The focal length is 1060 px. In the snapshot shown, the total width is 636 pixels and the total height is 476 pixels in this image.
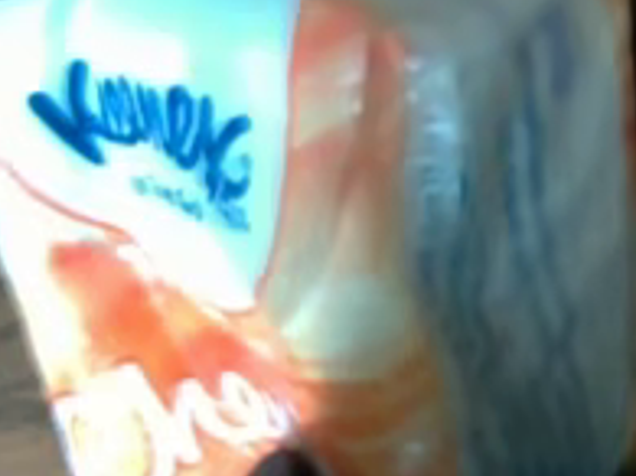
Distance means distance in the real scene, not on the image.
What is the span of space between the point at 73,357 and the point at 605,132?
0.049 meters

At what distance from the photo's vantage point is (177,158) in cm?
7.1

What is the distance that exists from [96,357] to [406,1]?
45mm

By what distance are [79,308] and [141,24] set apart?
0.030 meters

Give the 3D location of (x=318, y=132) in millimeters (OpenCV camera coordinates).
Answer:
(0, -6, 64)

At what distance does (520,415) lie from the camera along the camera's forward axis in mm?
74

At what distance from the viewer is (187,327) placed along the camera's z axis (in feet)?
0.277

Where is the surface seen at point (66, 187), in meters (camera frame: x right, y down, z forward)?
(-0.018, -0.004, 0.082)

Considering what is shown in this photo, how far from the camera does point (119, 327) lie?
0.090 meters

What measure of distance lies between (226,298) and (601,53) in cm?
3.1

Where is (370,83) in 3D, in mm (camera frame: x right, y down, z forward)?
(3, -9, 62)

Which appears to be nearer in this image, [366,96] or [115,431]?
[366,96]

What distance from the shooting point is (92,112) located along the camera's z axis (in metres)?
0.074

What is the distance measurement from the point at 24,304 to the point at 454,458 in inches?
1.64

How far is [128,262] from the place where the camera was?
0.276 feet

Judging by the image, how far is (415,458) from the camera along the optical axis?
7.3 cm

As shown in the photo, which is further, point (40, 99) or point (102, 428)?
point (102, 428)

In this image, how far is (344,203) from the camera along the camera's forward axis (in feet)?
0.214

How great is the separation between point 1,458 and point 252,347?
4.18 inches

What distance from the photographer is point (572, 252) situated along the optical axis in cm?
7.4
